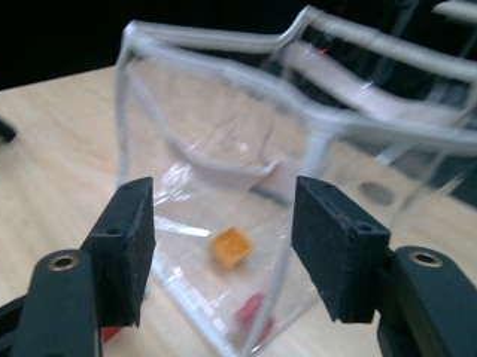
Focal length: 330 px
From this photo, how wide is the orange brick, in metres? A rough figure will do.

0.04

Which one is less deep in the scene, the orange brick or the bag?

bag

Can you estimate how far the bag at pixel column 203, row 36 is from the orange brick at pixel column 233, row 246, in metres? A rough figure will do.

0.20

